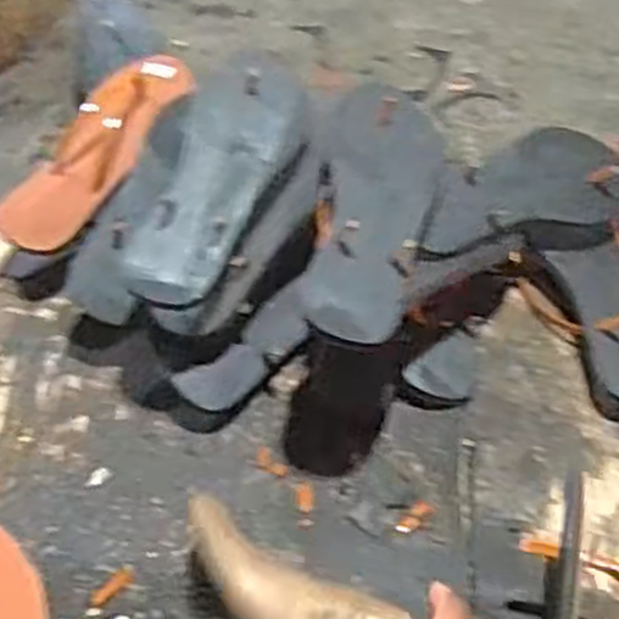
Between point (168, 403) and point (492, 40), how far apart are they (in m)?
0.547

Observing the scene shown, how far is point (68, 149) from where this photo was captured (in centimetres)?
80.8

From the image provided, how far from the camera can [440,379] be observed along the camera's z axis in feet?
2.384

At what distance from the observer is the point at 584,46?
99.4 centimetres

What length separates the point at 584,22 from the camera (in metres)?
1.011

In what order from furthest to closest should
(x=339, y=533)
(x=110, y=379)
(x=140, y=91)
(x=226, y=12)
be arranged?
(x=226, y=12), (x=140, y=91), (x=110, y=379), (x=339, y=533)

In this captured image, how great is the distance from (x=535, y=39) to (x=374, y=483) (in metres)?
0.559

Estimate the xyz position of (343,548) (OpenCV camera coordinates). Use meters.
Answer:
(0.025, 0.174, 0.665)

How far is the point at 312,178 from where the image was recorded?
29.07 inches

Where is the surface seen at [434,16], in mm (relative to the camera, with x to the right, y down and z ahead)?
(141, -327, 1034)

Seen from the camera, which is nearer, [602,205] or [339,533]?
[339,533]

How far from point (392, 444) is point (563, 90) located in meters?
0.460

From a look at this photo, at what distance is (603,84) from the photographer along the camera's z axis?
96.6 cm

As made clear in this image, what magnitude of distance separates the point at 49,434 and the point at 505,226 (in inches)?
15.58

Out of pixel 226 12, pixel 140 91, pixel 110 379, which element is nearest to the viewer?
pixel 110 379

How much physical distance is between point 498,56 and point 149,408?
21.35 inches

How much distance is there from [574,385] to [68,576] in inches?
16.29

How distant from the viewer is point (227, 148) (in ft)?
2.373

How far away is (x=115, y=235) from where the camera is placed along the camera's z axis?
73.3cm

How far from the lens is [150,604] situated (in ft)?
2.112

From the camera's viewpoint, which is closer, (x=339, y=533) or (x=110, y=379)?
(x=339, y=533)

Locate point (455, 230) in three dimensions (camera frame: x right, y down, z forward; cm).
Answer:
(11.3, -6.0, 71.0)
